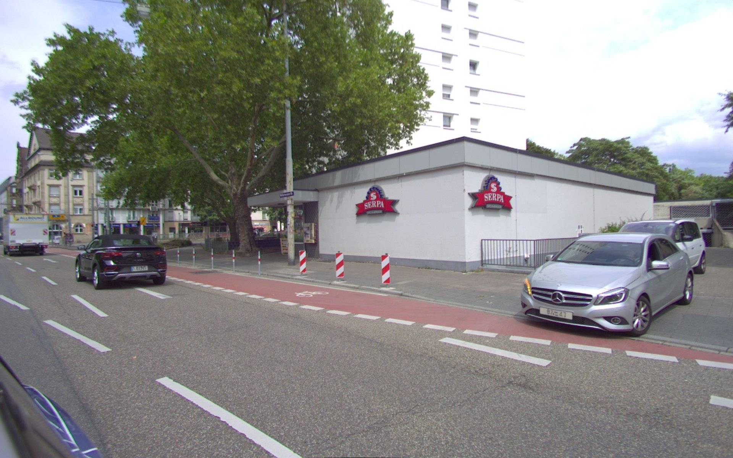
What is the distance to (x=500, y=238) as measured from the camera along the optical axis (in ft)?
46.1

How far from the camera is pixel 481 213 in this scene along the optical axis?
13362mm

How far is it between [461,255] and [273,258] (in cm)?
1038

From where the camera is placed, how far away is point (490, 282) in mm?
10352

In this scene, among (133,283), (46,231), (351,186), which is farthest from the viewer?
(46,231)

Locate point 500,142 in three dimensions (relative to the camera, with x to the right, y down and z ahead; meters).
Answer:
(5.12, -3.02, 13.99)

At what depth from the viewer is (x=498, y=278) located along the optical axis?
36.1ft

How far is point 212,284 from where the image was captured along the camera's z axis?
10.9 m

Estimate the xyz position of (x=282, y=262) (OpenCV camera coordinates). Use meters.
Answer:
(-3.64, 1.57, 17.68)

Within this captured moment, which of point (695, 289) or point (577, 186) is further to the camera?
point (577, 186)

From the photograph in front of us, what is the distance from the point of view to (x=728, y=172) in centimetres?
6063

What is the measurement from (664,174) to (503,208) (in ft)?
199

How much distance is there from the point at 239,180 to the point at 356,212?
10065 millimetres

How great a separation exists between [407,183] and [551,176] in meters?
6.94

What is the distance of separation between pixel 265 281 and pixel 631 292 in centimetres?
893

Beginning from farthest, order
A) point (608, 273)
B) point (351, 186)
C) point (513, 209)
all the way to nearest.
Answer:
point (351, 186)
point (513, 209)
point (608, 273)

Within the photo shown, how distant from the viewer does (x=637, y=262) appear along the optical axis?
604 centimetres

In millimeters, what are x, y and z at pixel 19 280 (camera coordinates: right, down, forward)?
(-10048, 1506, 11218)

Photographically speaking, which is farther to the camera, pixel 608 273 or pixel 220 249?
pixel 220 249

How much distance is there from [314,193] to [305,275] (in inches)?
298

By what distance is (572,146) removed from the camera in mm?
67980

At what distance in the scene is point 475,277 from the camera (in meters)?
11.2

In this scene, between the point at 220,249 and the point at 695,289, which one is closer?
the point at 695,289
